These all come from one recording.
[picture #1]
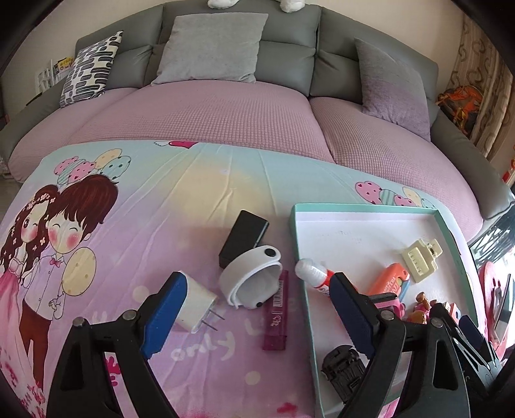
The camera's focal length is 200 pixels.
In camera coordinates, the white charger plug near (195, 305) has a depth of 15 centimetres.
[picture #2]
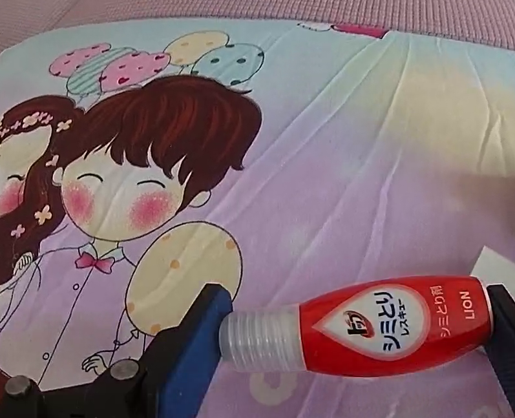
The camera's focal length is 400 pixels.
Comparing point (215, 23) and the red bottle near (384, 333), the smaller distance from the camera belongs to the red bottle near (384, 333).
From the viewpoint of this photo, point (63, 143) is 27 centimetres away.
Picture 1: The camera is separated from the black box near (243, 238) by 18 centimetres.
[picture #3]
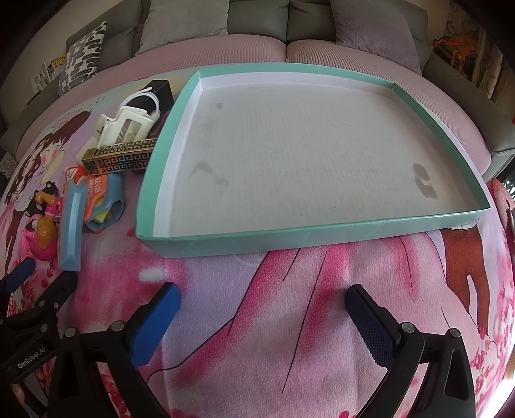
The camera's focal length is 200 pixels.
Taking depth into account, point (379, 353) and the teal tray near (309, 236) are 7 centimetres apart.
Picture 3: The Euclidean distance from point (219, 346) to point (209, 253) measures 5 centimetres.
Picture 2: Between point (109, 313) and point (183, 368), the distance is 12 centimetres.
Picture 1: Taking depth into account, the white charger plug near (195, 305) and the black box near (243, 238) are 7 centimetres apart.
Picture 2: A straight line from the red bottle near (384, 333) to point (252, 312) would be 4 centimetres long.
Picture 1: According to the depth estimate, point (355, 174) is 32 centimetres from the camera.
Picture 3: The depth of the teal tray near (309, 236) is 10 centimetres.
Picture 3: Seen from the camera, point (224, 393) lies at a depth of 8 centimetres.
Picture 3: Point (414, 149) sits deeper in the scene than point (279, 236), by 6 centimetres.
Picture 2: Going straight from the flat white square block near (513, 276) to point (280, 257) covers 11 centimetres.
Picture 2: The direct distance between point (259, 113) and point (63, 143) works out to 15 centimetres.
